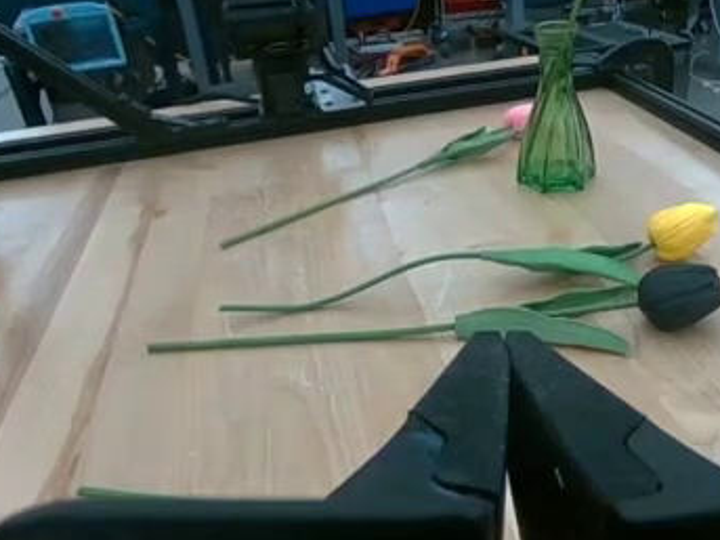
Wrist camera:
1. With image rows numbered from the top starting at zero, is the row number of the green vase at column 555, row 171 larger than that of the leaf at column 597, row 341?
No.
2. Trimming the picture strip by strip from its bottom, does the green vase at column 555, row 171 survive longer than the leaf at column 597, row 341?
Yes.
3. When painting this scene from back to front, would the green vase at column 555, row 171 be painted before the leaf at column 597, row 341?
Yes.
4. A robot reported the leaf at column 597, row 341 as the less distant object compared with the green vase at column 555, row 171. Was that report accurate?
Yes.
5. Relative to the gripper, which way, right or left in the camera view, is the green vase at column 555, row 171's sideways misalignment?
Right.
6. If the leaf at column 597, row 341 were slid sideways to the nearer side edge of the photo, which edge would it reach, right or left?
Right.
